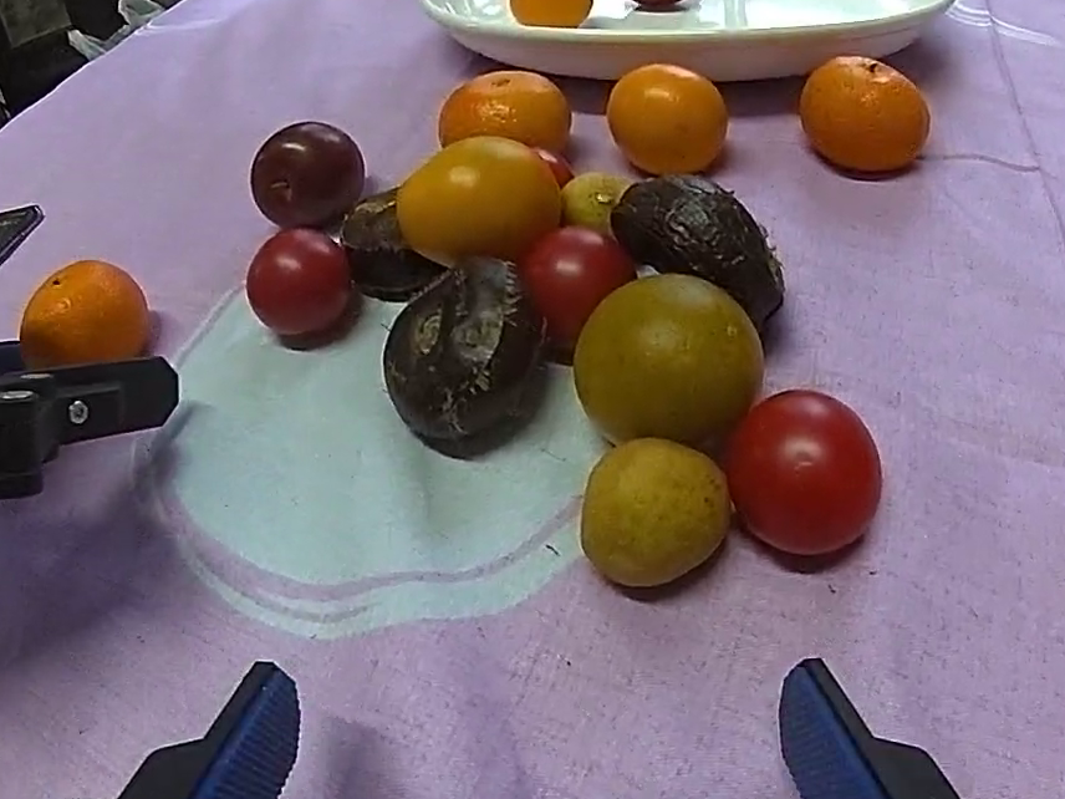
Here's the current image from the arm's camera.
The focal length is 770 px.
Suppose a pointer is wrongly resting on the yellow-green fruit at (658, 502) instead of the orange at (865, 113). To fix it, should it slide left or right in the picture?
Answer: Right
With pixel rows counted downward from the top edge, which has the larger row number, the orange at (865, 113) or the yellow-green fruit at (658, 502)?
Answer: The yellow-green fruit
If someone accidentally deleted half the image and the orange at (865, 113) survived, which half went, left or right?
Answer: Left
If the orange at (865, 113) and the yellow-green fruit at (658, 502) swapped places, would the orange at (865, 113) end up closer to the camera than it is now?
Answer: Yes
